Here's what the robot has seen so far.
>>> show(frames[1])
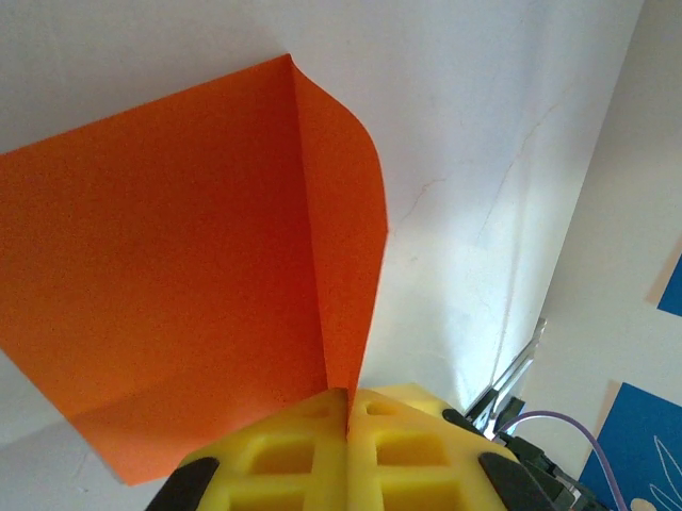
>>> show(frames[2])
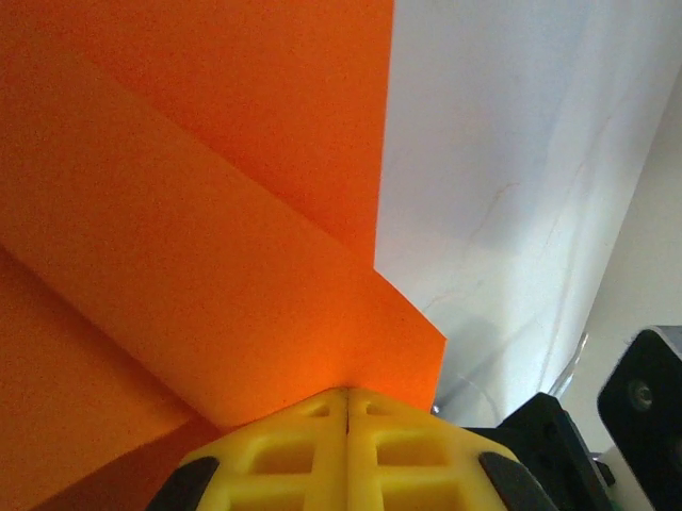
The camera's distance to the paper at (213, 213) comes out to 6.1 cm.
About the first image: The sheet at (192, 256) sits 11.9 cm from the camera.
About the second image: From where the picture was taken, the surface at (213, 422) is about 7.1 cm away.
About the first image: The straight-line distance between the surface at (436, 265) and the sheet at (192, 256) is 16.9 cm.
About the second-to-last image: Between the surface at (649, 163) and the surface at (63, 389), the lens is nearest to the surface at (63, 389).
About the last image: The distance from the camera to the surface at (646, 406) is 12.3 cm.
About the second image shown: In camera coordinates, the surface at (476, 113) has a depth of 13.0 cm.
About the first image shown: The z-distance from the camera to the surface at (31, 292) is 9.1 cm.
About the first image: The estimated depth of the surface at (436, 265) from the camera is 25.6 cm.
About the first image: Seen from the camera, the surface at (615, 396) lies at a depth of 62.1 cm.
